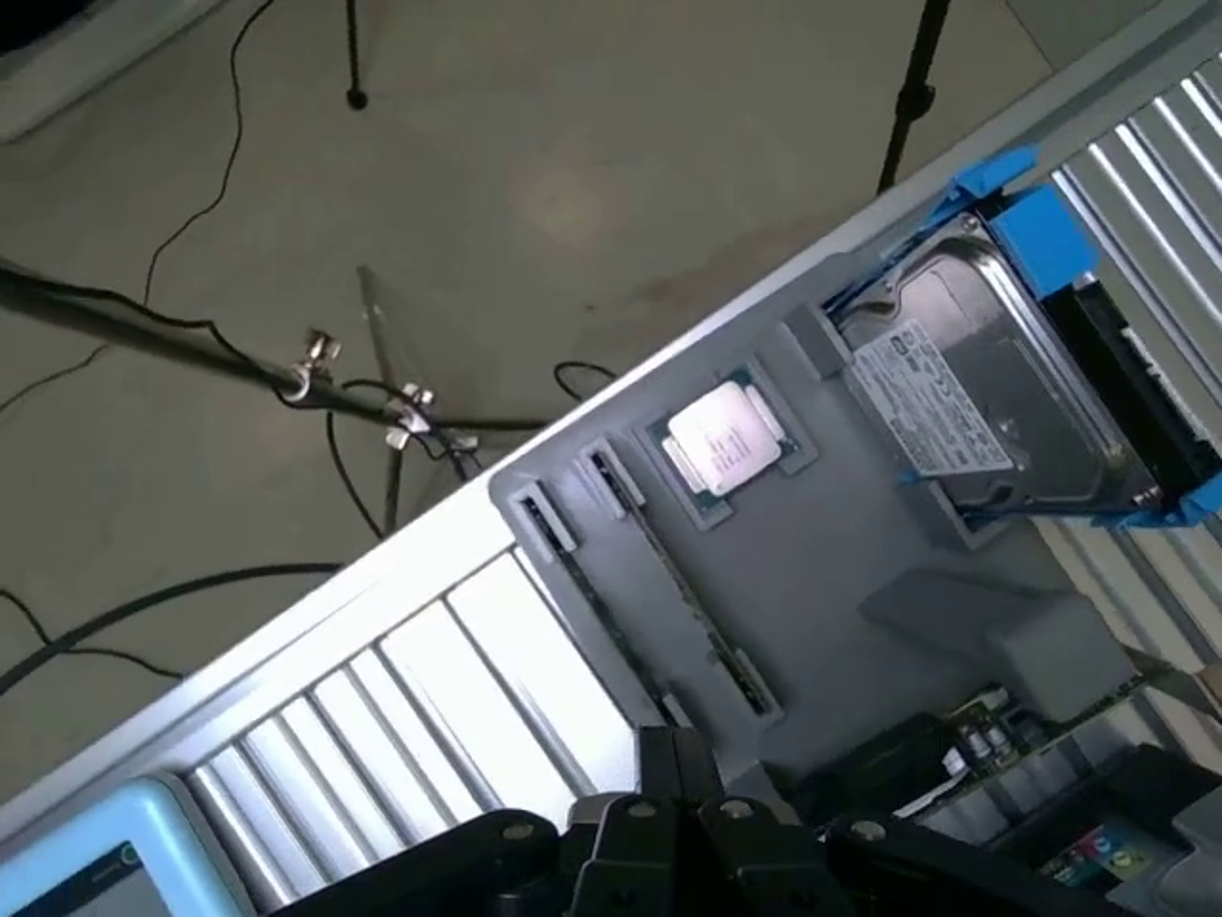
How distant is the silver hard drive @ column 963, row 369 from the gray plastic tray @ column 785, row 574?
approx 0.135 meters
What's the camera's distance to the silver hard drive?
Roughly 0.248 meters from the viewpoint.
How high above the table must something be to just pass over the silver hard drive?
It reaches 0.155 meters.
